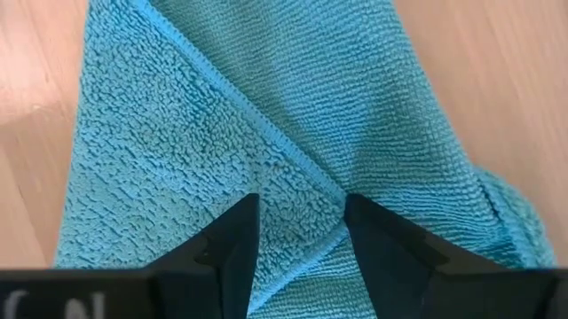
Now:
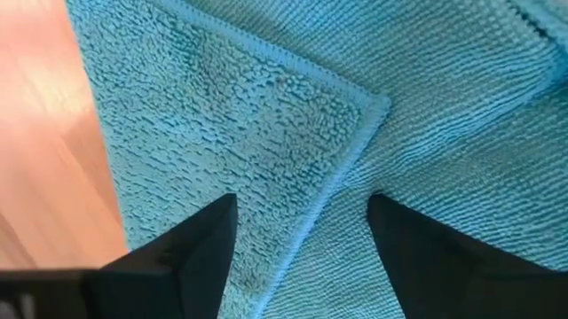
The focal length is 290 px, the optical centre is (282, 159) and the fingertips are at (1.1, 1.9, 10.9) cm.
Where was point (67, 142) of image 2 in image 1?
[0, 135]
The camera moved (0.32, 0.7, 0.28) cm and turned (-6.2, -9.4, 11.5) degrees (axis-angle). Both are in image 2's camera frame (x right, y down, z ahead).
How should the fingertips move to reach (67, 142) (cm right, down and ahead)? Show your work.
In image 1: (0, 135)
Lens distortion: small, but the parallax is too slight for a reliable depth
Depth by eye ≈ 15.6 cm
Right of the camera ≈ -11.7 cm
Down from the camera ≈ -1.0 cm
From the fingertips = (right, down, depth) - fingertips = (-11.7, -1.0, 15.6) - (1.1, 1.9, 10.9) = (-12.8, -2.9, 4.7) cm
If I closed now, would that point be between the fingertips? no
